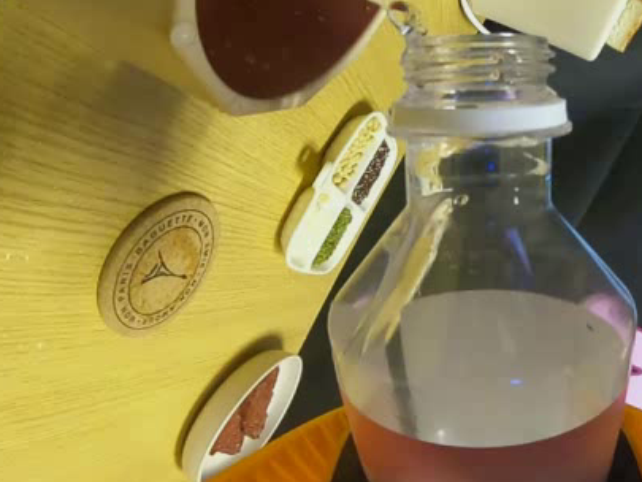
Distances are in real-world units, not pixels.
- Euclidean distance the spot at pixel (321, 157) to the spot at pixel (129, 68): 23 centimetres.
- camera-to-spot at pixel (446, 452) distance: 9 centimetres.
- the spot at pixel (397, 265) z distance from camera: 9 centimetres.
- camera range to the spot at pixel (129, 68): 20 centimetres.
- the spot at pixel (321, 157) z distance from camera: 41 centimetres.
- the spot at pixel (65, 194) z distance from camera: 20 centimetres.
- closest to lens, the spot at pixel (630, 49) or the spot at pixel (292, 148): The spot at pixel (292, 148).
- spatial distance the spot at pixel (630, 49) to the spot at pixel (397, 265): 79 centimetres.
